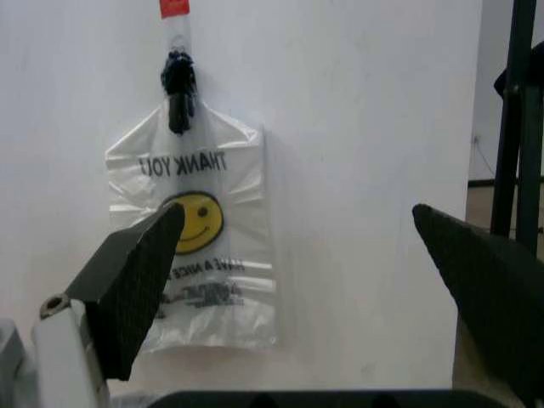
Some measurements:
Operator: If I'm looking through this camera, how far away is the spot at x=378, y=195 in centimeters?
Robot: 50.5
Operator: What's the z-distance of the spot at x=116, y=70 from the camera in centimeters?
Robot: 48.7
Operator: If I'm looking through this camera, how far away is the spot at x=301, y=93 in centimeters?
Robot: 48.3
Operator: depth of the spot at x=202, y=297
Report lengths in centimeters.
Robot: 53.2
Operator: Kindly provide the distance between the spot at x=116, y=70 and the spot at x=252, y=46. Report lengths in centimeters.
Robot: 24.5
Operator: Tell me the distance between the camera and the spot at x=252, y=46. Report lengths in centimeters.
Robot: 47.4
